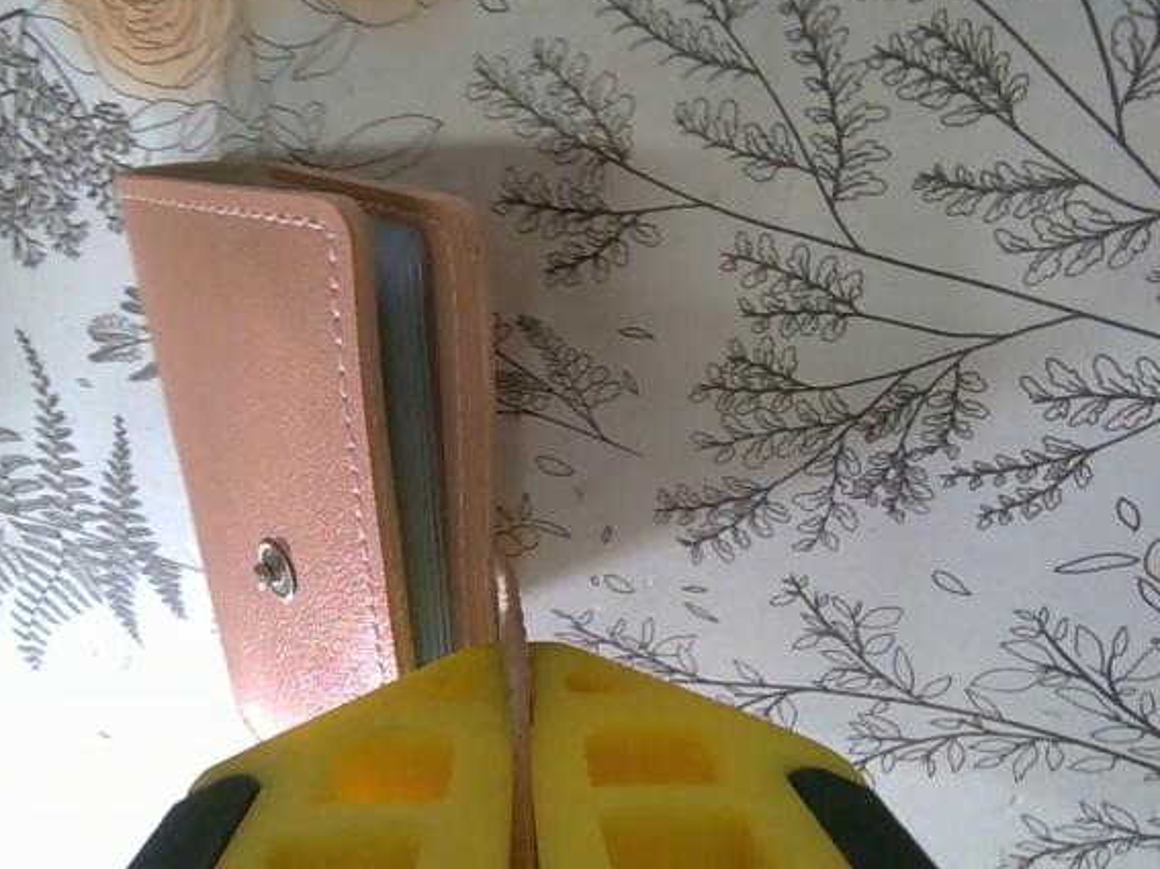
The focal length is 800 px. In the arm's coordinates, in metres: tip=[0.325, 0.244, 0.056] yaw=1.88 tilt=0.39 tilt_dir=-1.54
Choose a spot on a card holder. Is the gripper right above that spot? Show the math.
Card holder: pixel (291, 463)
Where the gripper would land: (613, 513)
Offset right in the picture: about -0.039 m
Offset up in the picture: about 0.017 m
Picture right, in the arm's axes = (cos(yaw), sin(yaw)) = (cos(1.88), sin(1.88)) = (-0.304, 0.953)
Picture up, in the arm's axes = (-sin(yaw), cos(yaw)) = (-0.953, -0.304)
Move = offset right * picture right + offset up * picture up = -0.039 * (-0.304, 0.953) + 0.017 * (-0.953, -0.304) = (-0.004, -0.042) m
Goal = tip + move = (0.325, 0.244) + (-0.004, -0.042) = (0.321, 0.202) m
Distance to move = sqrt((-0.004)^2 + (-0.042)^2) = 0.042 m
Lined up (within 0.02 m)? 0.042 >= 0.02, so no
